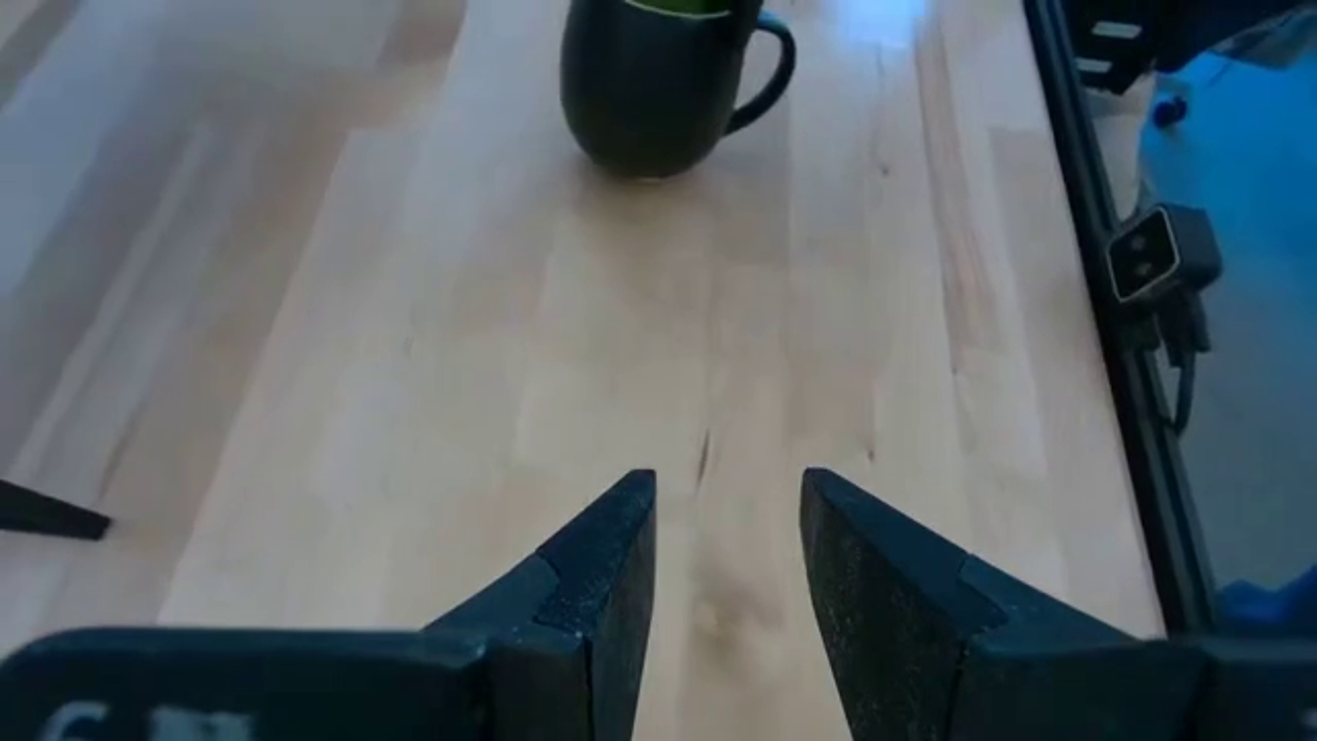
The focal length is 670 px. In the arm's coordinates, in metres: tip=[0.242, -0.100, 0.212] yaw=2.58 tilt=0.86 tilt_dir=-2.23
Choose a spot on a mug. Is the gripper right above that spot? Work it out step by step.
Mug: at (651, 54)
Where the gripper would land: (635, 654)
Gap right in the picture: about -0.006 m (measured parallel to the ground, though from here the point appears right of the landing spot)
Gap up in the picture: about 0.262 m
Picture right, in the arm's axes = (cos(yaw), sin(yaw)) = (cos(2.58), sin(2.58)) = (-0.846, 0.533)
Picture up, in the arm's axes = (-sin(yaw), cos(yaw)) = (-0.533, -0.846)
Move = gap right * picture right + gap up * picture up = -0.006 * (-0.846, 0.533) + 0.262 * (-0.533, -0.846) = (-0.135, -0.225) m
Goal = tip + move = (0.242, -0.100) + (-0.135, -0.225) = (0.107, -0.325) m
Length of the move = sqrt((-0.135)^2 + (-0.225)^2) = 0.262 m
Lined up (within 0.02 m)? 0.262 >= 0.02, so no
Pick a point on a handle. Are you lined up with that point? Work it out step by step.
Handle: at (762, 99)
Where the gripper would land: (635, 654)
Gap right in the picture: about 0.066 m
Gap up in the picture: about 0.308 m
Picture right, in the arm's axes = (cos(yaw), sin(yaw)) = (cos(2.58), sin(2.58)) = (-0.846, 0.533)
Picture up, in the arm's axes = (-sin(yaw), cos(yaw)) = (-0.533, -0.846)
Move = gap right * picture right + gap up * picture up = 0.066 * (-0.846, 0.533) + 0.308 * (-0.533, -0.846) = (-0.220, -0.225) m
Goal = tip + move = (0.242, -0.100) + (-0.220, -0.225) = (0.022, -0.325) m
Length of the move = sqrt((-0.220)^2 + (-0.225)^2) = 0.315 m
Lined up (within 0.02 m)? 0.315 >= 0.02, so no
